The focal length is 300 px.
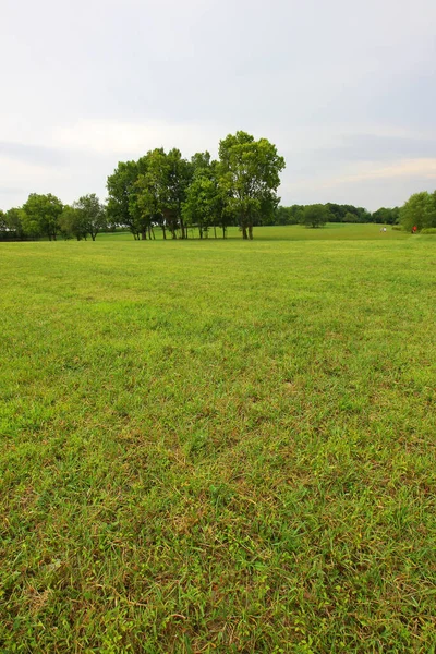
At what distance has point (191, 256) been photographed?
1761cm

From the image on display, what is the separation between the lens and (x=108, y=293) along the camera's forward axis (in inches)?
310

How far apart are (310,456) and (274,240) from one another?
3590 cm

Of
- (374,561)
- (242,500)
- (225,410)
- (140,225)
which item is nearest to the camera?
(374,561)

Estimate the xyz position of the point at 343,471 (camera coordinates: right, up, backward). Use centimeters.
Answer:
(95, -109, -224)

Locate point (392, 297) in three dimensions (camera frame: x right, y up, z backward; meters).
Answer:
(4.13, 0.71, -7.02)

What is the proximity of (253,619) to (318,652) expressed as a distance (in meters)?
0.30

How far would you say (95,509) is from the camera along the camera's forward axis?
198 centimetres

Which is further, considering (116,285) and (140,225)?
(140,225)

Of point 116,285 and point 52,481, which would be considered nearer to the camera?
point 52,481

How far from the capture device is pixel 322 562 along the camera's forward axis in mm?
1660

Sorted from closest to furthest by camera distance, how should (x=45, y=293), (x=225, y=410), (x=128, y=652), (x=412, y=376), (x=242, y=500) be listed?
(x=128, y=652), (x=242, y=500), (x=225, y=410), (x=412, y=376), (x=45, y=293)

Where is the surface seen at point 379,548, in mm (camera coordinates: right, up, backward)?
(941, -1289, -1729)

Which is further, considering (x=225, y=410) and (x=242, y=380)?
(x=242, y=380)

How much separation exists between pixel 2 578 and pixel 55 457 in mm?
868

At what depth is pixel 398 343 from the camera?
4.41 m

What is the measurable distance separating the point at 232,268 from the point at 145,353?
28.3ft

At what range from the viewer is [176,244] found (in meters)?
30.8

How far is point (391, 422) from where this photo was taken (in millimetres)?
2752

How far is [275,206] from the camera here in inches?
1500

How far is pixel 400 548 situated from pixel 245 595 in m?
0.94

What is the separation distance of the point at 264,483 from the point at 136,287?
7.40 m

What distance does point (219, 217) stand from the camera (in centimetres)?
4031
